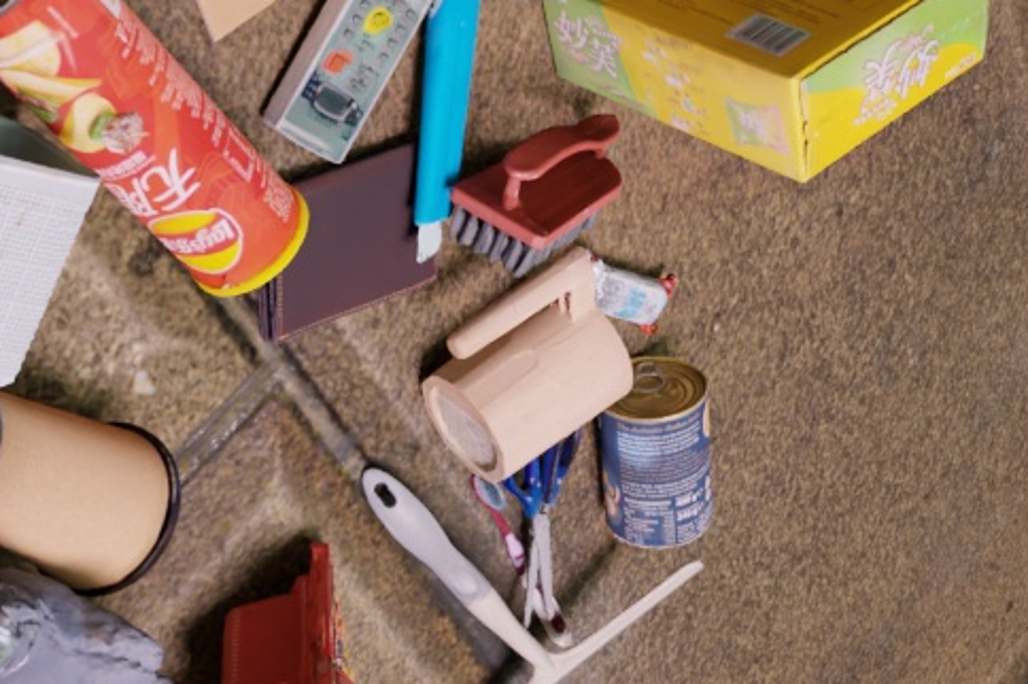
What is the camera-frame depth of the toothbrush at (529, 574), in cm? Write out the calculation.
Opposite edges: (501, 483), (561, 650)
Real span across the view ≈ 12.0 cm
Span in the image = √((561 - 501)² + (650 - 483)²) = 177 px
Focal length ≈ 1950 px
Depth = focal length × real span / span in the image = 1950 × 12.0 / 177 = 132.2 cm
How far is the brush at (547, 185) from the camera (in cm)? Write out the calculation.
Opposite edges: (452, 231), (619, 123)
Real span across the view ≈ 11.7 cm
Span in the image = √((619 - 452)² + (231 - 123)²) = 199 px
Depth = focal length × real span / span in the image = 1950 × 11.7 / 199 = 114.6 cm
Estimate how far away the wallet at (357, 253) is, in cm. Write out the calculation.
Opposite edges: (263, 330), (436, 266)
Real span across the view ≈ 10.4 cm
Span in the image = √((436 - 263)² + (330 - 266)²) = 184 px
Depth = focal length × real span / span in the image = 1950 × 10.4 / 184 = 110.2 cm
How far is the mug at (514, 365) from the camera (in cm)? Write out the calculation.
Opposite edges: (436, 432), (607, 317)
Real span across the view ≈ 12.5 cm
Span in the image = √((607 - 436)² + (432 - 317)²) = 206 px
Depth = focal length × real span / span in the image = 1950 × 12.5 / 206 = 118.3 cm
